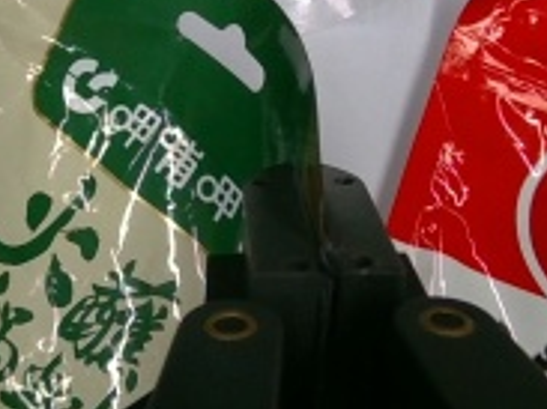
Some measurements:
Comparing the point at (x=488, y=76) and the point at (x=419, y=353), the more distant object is the point at (x=488, y=76).
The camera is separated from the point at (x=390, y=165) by 19.1 cm.
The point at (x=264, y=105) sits 15.7 cm from the camera.
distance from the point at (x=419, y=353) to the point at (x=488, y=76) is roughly 13.8 cm
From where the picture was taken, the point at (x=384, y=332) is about 7.9 cm away.
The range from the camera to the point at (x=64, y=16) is 16.3 cm.
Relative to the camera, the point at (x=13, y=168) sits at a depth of 16.7 cm.
